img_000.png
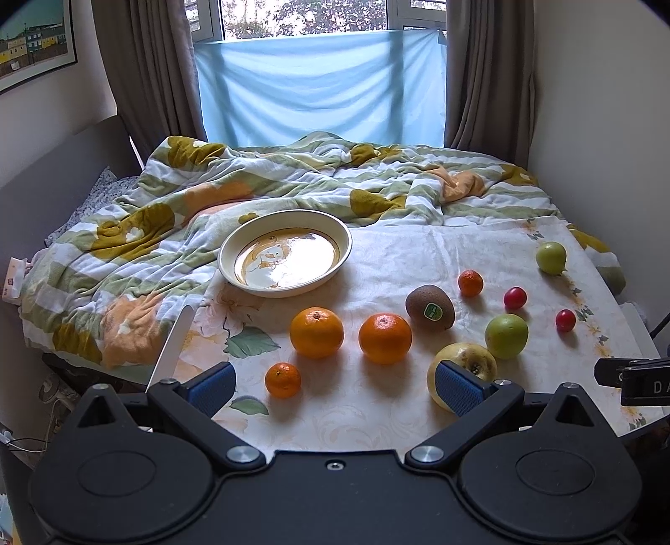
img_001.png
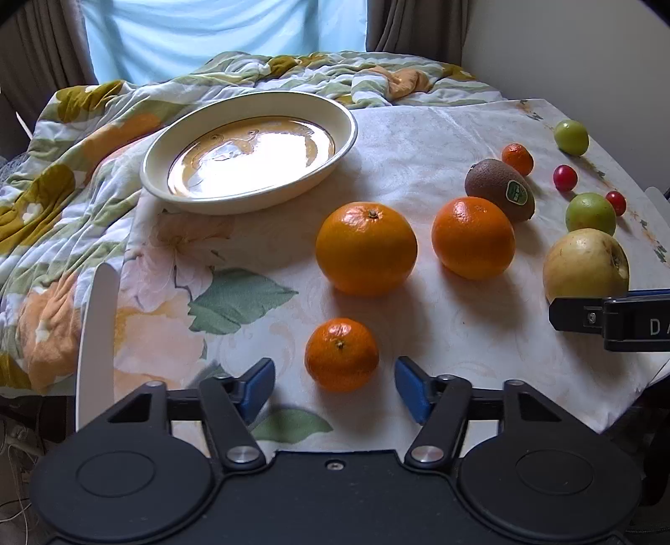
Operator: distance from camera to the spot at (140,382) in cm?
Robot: 15.6 cm.
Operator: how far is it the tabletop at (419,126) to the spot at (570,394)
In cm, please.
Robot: roughly 30.5 cm
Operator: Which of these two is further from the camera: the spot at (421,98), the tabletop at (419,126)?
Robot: The spot at (421,98) is deeper.
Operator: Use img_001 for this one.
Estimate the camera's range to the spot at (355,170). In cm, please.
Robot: It's roughly 26.1 cm from the lens.
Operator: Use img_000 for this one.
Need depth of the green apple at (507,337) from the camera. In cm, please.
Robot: The camera is 30.0 cm from the green apple at (507,337).
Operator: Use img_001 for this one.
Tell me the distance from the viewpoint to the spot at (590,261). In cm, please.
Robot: Somewhere near 14.5 cm.
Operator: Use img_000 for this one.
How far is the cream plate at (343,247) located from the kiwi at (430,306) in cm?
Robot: Approximately 16.7 cm.
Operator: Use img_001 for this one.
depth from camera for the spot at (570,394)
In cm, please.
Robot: 15.1 cm from the camera.
